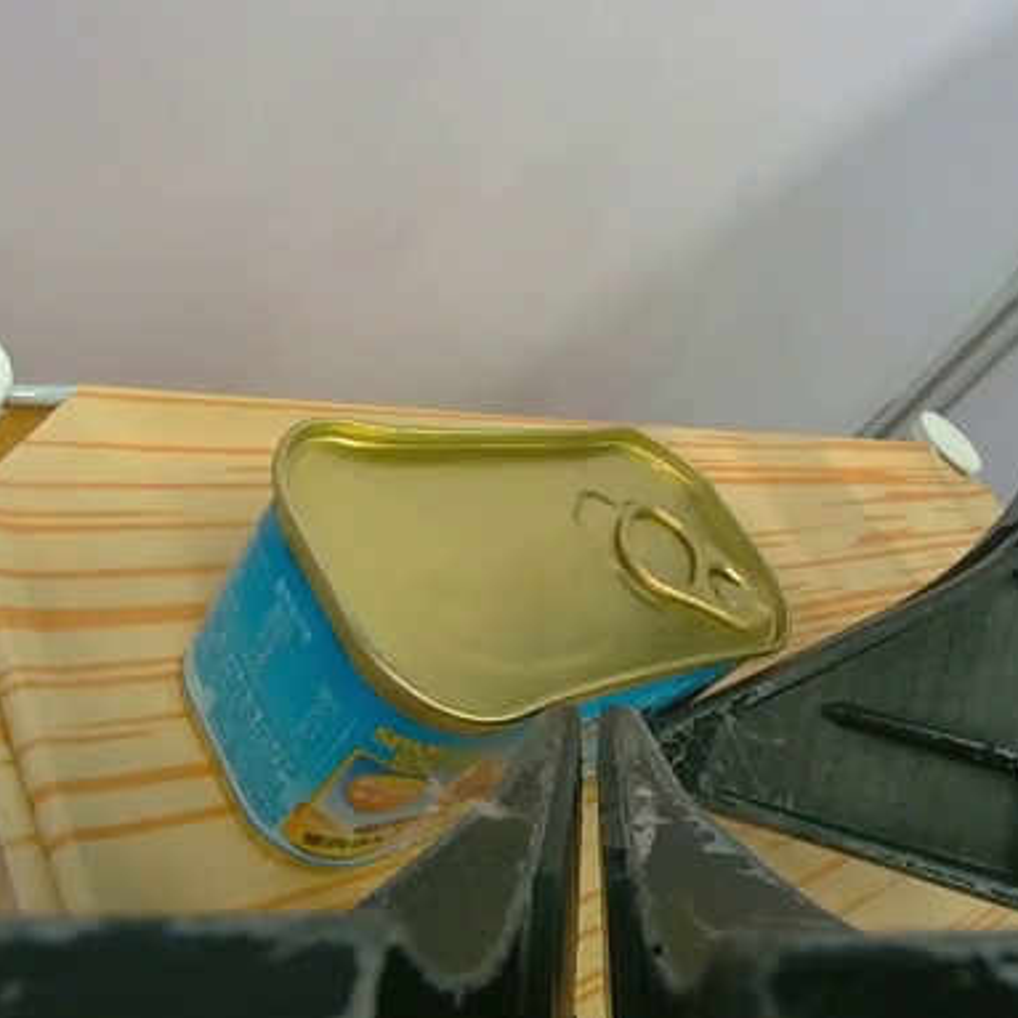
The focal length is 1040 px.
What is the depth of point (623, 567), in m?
0.18
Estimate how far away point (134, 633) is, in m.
0.17
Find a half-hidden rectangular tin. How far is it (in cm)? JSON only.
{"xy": [431, 588], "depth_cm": 15.0}
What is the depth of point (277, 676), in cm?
14.8
